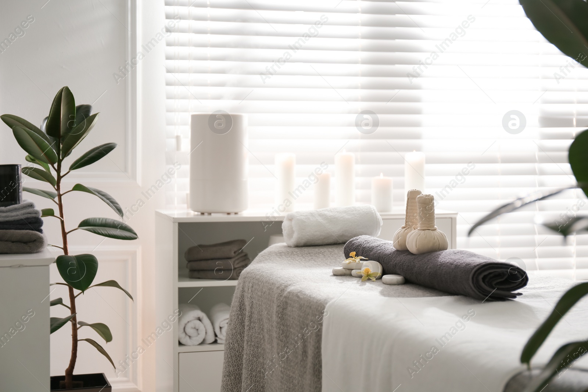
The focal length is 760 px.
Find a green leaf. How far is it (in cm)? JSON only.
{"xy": [516, 206], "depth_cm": 113.3}
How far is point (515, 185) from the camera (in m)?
3.305
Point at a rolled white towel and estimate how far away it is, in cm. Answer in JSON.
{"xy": [330, 225], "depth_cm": 230.6}
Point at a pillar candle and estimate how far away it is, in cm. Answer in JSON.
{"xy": [285, 180], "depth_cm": 287.3}
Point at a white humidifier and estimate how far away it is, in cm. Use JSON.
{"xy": [219, 163], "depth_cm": 267.9}
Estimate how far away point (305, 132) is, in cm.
314.7
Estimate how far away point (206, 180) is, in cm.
269.0
